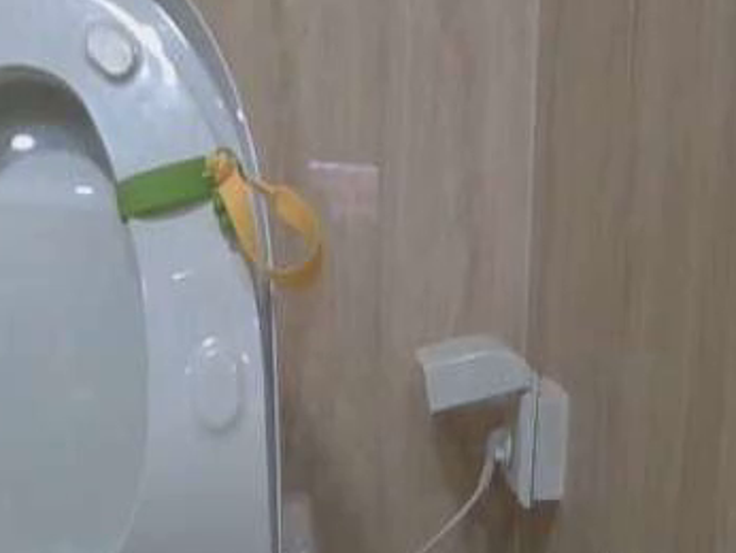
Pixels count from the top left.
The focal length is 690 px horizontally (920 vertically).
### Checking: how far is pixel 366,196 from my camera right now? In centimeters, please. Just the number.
90.4

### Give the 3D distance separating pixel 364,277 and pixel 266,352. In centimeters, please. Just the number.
42.2

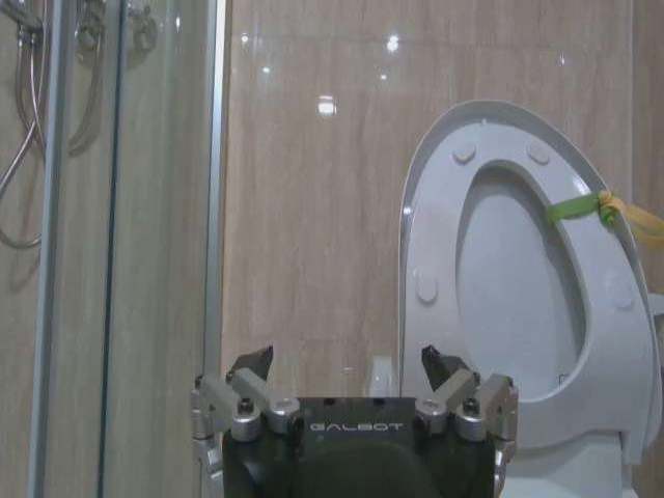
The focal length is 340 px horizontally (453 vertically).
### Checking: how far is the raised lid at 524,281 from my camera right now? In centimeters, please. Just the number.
59.6

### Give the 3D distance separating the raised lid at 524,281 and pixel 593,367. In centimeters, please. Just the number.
14.2

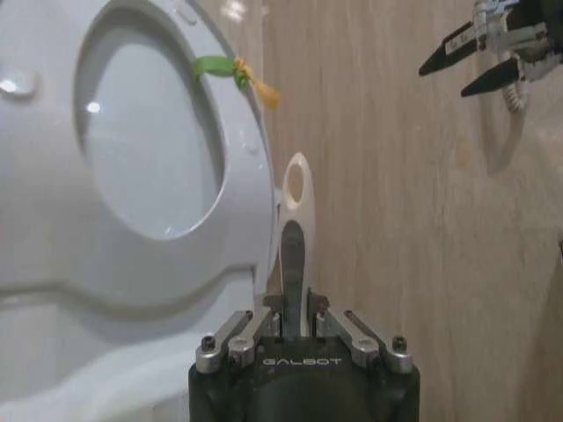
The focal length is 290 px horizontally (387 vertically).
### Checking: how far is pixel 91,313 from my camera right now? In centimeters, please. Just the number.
34.7

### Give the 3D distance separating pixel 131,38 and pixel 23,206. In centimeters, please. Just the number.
28.6

